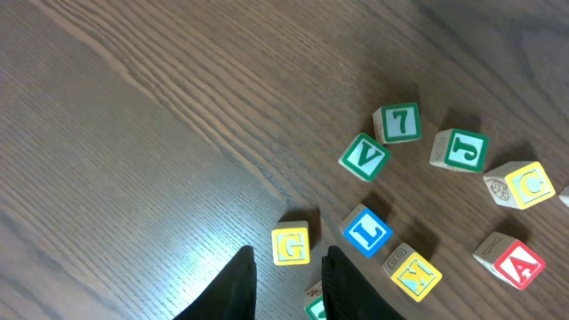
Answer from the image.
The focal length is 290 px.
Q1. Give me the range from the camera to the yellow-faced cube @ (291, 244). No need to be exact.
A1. 24 cm

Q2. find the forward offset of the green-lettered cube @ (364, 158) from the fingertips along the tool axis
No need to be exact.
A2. 14 cm

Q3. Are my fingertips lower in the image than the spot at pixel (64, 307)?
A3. No

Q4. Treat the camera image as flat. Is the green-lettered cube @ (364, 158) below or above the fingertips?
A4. Above

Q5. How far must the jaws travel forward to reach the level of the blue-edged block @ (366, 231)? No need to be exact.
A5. 11 cm

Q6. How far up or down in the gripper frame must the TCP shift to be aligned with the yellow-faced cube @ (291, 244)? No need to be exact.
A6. Down by 10 cm

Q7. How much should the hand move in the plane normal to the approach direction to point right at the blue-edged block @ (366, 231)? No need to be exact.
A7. Right by 7 cm and down by 8 cm

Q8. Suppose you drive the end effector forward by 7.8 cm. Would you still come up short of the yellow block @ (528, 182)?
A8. Yes

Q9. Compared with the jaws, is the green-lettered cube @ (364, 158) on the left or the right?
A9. Right

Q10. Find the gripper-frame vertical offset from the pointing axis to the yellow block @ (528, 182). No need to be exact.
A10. Down by 4 cm

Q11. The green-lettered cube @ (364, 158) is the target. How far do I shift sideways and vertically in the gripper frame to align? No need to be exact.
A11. Right by 6 cm and down by 3 cm

